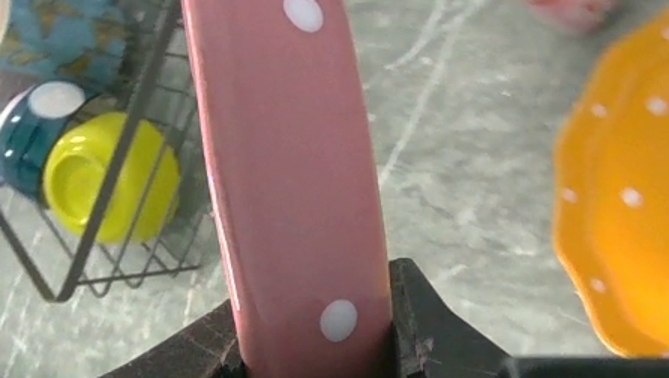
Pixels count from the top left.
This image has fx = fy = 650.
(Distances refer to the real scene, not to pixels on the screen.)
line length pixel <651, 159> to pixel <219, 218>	27 cm
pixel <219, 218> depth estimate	9 cm
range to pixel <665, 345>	28 cm
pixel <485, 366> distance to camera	8 cm
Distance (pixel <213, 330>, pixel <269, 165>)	3 cm
